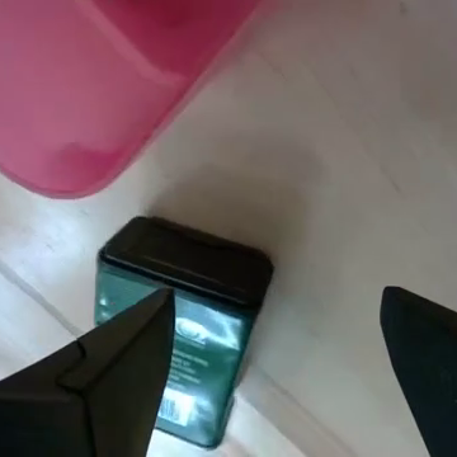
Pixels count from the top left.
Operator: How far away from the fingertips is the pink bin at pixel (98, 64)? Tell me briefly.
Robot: Around 8.8 centimetres, I'd say.
